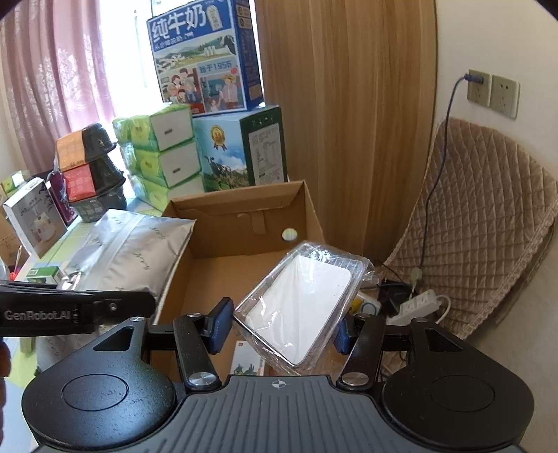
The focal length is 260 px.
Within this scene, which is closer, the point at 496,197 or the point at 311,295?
the point at 311,295

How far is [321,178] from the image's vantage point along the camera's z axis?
2.413 ft

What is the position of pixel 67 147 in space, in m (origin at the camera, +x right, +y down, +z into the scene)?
(-0.542, -0.240, 0.478)

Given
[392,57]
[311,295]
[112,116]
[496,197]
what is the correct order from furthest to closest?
[112,116] → [392,57] → [496,197] → [311,295]

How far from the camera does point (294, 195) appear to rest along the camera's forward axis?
385 mm

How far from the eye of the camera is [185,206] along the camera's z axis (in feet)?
1.270

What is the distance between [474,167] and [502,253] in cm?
20.8

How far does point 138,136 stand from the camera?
18.81 inches

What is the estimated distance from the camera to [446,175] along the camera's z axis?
0.558 m

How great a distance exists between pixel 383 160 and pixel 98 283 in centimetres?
76.6

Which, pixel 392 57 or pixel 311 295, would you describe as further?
pixel 392 57

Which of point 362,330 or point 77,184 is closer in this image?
point 362,330

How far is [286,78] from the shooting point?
0.551 meters

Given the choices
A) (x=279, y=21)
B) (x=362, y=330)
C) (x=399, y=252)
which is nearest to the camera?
(x=362, y=330)

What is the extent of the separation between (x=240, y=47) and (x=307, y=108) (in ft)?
0.826

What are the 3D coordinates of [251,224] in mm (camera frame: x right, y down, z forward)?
(-42, -26, 416)

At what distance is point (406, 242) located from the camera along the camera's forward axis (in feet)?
2.533

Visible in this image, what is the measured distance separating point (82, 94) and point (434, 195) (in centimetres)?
186.6

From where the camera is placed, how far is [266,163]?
0.550 meters

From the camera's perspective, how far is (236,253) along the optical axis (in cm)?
45.2

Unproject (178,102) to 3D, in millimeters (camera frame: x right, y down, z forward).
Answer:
(-230, -321, 512)

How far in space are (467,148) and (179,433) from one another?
2.234 ft

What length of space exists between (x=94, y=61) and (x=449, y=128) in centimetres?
173.4
